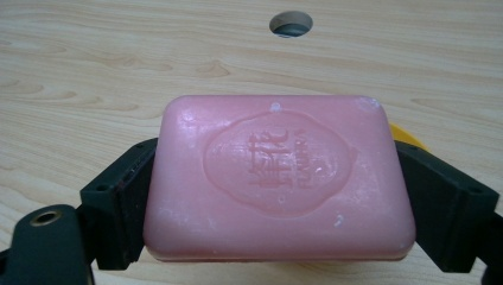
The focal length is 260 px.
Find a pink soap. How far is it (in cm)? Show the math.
Location: (279, 178)
Endpoints: (152, 178), (402, 178)
Apparent size = 402 - 152 = 250 px
Physical size ≈ 7.2 cm
Distance = focal length · physical size / apparent size = 260 · 7.2 / 250 = 7.5 cm
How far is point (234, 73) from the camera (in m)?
0.268
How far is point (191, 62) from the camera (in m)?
0.285
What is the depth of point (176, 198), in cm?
7.0
